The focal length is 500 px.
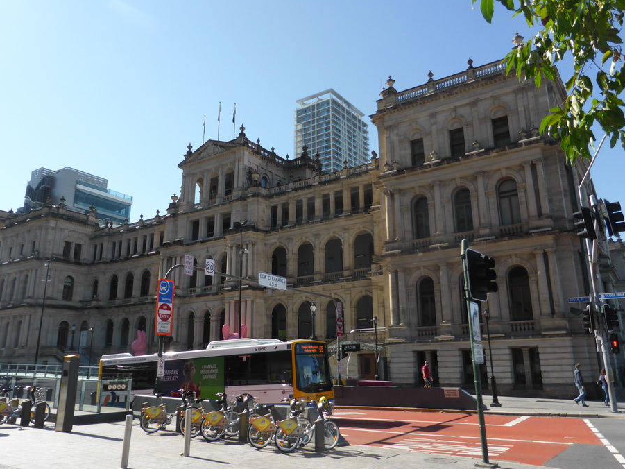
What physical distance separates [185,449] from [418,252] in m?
23.9

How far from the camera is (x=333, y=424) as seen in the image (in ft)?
45.3

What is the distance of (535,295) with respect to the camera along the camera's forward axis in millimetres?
30149

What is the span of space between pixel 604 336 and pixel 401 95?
2306 centimetres

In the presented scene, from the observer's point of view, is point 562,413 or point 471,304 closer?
point 471,304

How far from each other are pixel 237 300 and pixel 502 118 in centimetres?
2651

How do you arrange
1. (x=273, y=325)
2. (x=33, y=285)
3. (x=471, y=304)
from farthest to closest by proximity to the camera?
(x=33, y=285)
(x=273, y=325)
(x=471, y=304)

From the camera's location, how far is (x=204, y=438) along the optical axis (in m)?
15.5

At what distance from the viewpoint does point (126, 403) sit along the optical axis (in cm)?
2029

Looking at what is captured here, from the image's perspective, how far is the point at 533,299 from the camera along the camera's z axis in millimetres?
30216

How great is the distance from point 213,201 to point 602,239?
36.0 meters

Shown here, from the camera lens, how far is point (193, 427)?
638 inches

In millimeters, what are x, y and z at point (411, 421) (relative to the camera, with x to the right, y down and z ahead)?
(4020, 7622, 20625)

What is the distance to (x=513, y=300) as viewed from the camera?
31408 millimetres

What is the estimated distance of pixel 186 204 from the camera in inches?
2127

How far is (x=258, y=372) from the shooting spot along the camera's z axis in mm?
23598

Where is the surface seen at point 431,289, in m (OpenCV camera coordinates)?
(8.12, 3.74, 34.21)

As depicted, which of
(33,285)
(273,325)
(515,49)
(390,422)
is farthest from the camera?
(33,285)

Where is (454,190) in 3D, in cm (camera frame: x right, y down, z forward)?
(970, -303, 3433)

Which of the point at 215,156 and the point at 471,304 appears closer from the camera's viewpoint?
the point at 471,304

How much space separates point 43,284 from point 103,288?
21.9 feet

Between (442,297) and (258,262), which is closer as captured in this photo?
(442,297)

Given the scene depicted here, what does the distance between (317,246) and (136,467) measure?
111 ft
